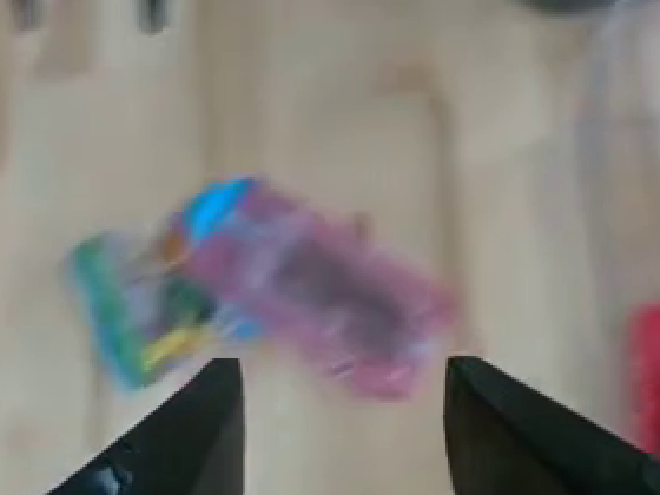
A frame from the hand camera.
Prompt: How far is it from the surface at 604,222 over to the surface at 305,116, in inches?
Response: 5.9 in

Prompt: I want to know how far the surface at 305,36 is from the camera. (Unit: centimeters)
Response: 38.8 cm

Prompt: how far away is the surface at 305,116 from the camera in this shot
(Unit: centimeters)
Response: 37.6 cm

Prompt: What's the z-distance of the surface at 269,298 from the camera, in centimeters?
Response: 34.4 cm

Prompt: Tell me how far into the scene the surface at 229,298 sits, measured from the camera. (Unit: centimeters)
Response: 34.2 cm

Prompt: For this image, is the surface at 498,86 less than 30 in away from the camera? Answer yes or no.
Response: yes

